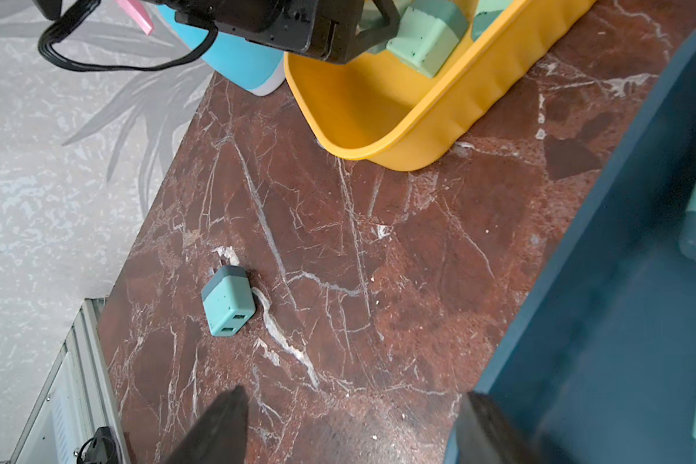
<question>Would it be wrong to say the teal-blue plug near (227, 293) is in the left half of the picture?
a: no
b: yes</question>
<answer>a: no</answer>
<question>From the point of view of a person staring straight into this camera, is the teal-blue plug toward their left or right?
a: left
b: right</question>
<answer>b: right</answer>
